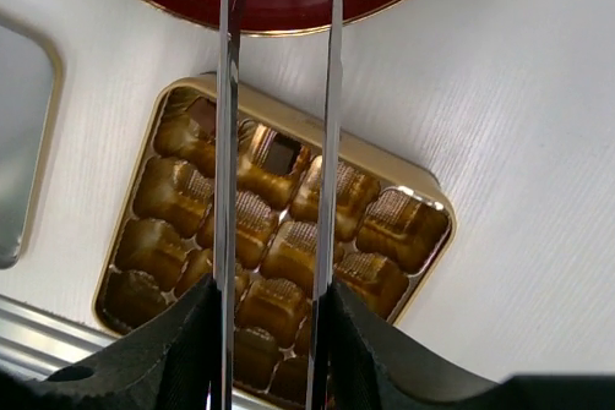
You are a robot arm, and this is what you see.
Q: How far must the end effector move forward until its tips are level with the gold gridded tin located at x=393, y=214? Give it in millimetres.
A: Still 114 mm.
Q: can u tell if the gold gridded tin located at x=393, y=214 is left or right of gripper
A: Right.
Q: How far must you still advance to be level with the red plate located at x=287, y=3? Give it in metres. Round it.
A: The red plate located at x=287, y=3 is 0.20 m ahead.
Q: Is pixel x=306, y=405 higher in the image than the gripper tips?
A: No.
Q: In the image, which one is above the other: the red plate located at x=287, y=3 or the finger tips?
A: The red plate located at x=287, y=3 appears above the finger tips in the image.
